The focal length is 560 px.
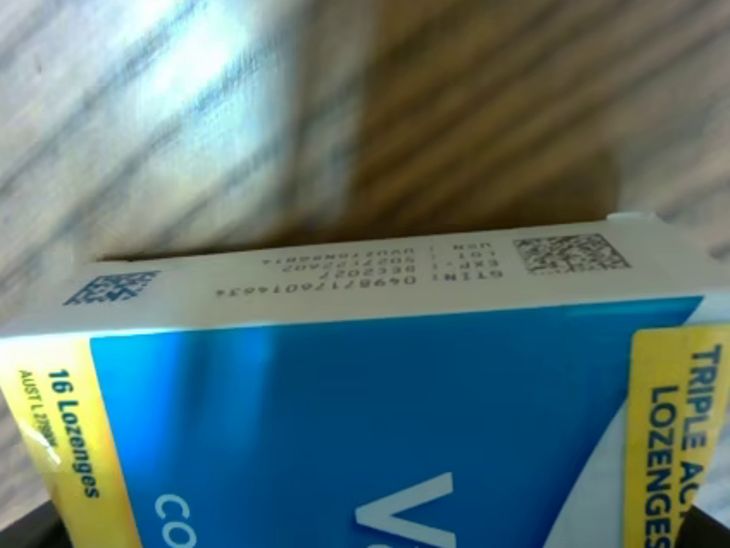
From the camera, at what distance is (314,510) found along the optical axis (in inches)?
2.50

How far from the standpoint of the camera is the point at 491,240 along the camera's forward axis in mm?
72

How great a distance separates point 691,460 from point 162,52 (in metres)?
0.080

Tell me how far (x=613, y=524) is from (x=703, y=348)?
0.92 inches

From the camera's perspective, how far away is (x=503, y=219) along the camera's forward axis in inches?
3.22

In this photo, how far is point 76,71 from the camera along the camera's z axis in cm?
7.4

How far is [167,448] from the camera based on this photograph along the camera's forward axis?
0.203 feet

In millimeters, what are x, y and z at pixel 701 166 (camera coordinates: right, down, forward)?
(47, -15, 78)

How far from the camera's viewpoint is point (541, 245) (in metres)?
0.069

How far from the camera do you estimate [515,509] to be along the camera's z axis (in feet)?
0.204

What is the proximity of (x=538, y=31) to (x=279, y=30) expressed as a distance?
0.108ft

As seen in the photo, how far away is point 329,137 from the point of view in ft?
0.253

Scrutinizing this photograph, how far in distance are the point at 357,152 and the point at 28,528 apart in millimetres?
63

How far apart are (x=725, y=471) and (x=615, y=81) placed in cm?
7.4

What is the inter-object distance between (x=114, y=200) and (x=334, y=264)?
0.036m

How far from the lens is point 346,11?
0.071 meters

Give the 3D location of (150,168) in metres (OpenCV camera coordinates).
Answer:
(-0.030, -0.015, 0.079)

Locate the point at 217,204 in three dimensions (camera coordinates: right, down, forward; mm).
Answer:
(-21, -10, 81)
